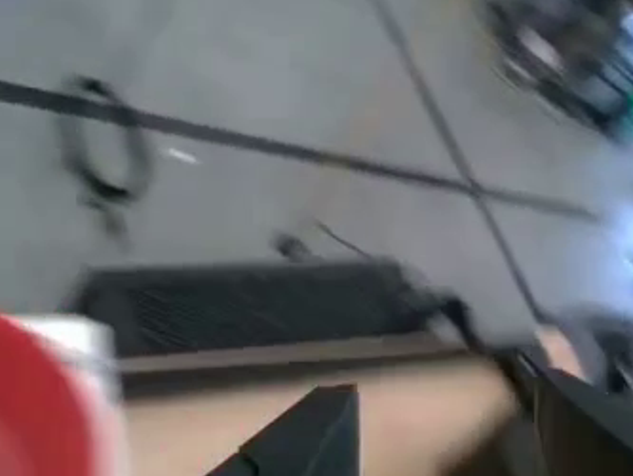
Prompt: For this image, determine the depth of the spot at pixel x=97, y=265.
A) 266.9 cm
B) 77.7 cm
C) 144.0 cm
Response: C

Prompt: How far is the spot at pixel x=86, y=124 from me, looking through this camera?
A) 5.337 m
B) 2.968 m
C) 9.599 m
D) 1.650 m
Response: D

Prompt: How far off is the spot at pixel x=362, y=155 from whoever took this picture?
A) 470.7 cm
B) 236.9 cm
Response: B

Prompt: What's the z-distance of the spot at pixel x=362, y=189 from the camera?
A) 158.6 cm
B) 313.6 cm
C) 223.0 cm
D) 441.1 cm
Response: C

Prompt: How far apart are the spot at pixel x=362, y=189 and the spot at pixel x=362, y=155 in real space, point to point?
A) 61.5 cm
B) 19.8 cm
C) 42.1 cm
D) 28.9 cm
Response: B

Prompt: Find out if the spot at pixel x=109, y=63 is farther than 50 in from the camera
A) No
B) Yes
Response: B

